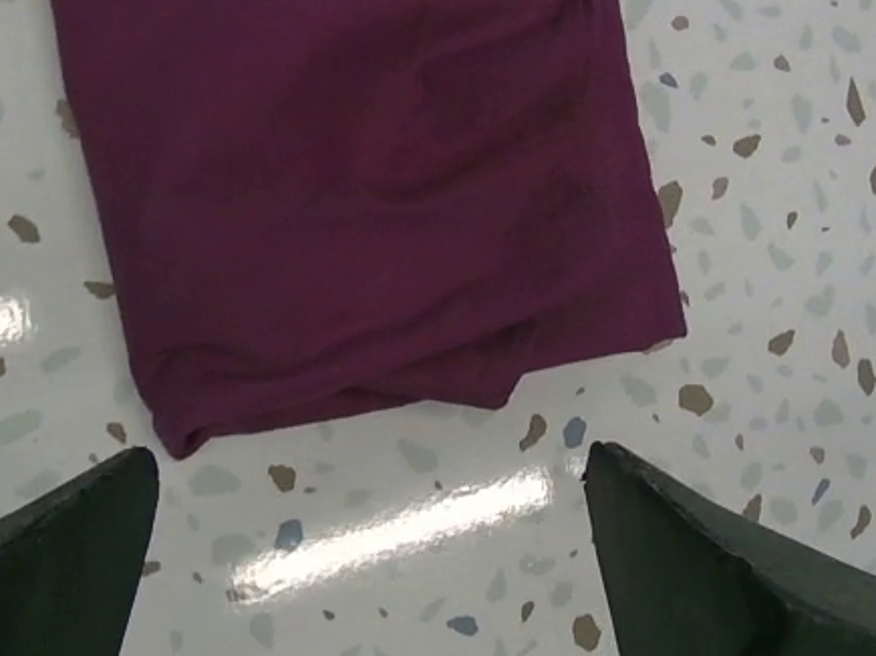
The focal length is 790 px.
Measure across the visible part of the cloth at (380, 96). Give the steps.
True span ≈ 24.0 cm
Opposite edges: (87, 159), (623, 45)
Span in pixels = sqrt((623 - 87)^2 + (159 - 45)^2) = 548 px
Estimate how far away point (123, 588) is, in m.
0.130
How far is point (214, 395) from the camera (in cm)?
29.8
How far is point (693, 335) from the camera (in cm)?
40.6
